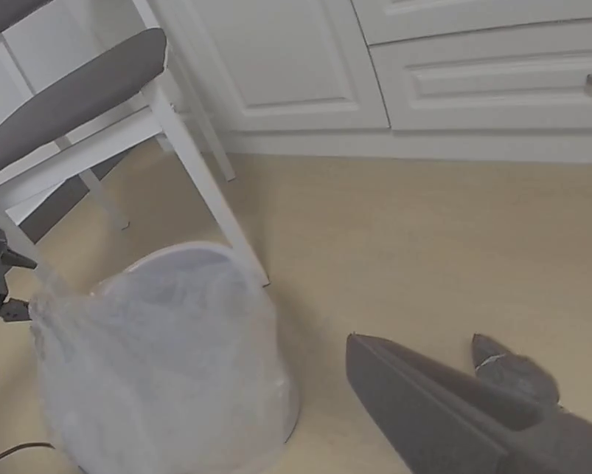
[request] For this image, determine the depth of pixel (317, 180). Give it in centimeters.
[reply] 86.2
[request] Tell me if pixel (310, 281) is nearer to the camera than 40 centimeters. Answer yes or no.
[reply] No
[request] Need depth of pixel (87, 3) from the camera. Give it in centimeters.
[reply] 78.8
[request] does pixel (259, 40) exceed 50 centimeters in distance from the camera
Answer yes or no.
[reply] Yes
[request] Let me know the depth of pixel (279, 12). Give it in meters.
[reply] 0.638
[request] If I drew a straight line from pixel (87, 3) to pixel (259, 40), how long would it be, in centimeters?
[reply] 53.2
